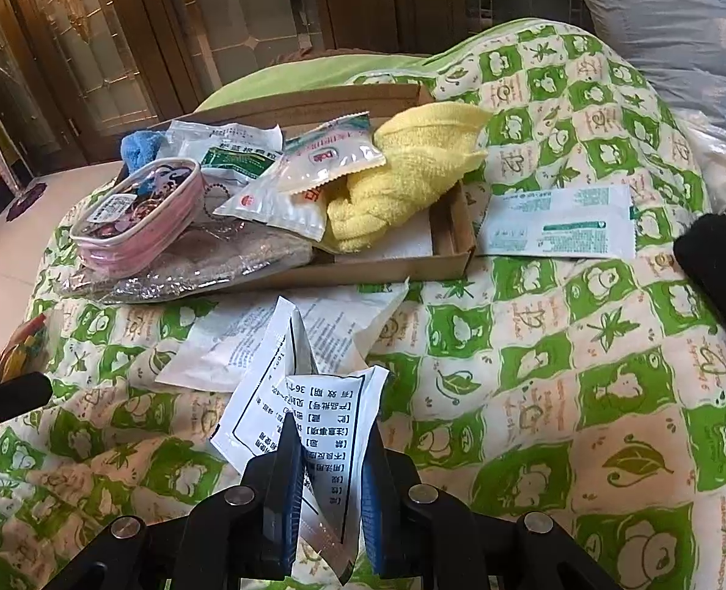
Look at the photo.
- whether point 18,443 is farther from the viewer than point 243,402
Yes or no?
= yes
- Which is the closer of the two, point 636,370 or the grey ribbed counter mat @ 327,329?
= not in frame
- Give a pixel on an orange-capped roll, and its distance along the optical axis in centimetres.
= no orange-capped roll in this image
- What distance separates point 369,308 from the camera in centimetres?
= 26.8
